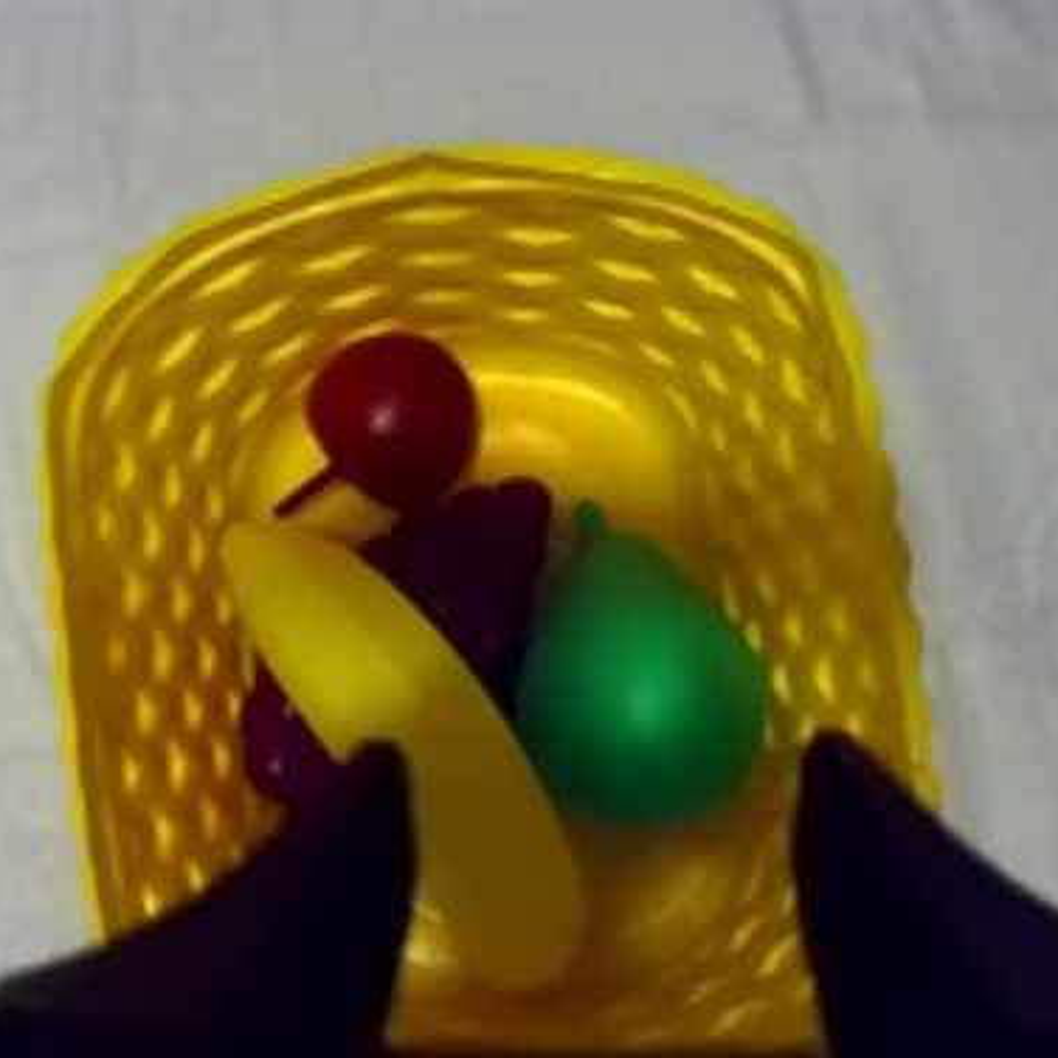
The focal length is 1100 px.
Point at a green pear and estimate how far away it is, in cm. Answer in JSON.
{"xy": [637, 690], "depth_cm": 25.9}
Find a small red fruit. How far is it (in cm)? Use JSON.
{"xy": [395, 415], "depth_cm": 27.4}
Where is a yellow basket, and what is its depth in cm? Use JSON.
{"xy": [122, 423], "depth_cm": 22.9}
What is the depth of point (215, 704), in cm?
25.8
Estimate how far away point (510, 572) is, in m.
0.281
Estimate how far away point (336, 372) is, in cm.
27.7
